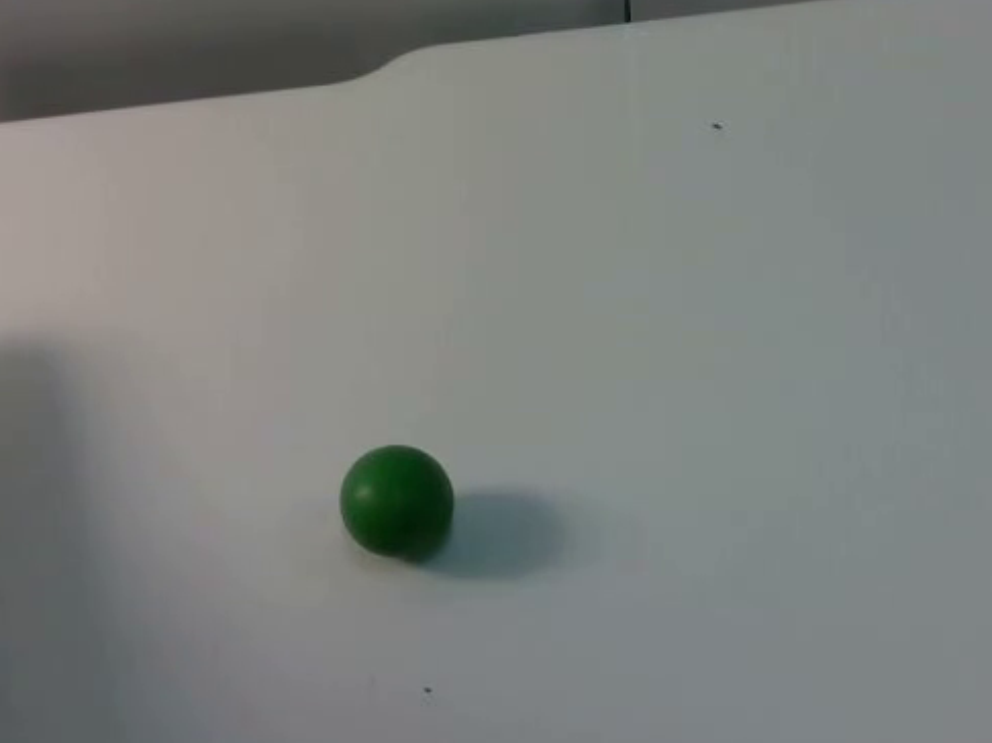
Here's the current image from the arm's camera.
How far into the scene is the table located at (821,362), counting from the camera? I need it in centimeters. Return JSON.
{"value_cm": 54.6}
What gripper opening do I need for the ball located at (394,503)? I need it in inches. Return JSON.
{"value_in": 1.7}
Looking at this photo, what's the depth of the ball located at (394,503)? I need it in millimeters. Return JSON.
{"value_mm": 453}
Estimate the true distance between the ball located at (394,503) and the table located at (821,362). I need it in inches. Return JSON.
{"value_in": 8.0}
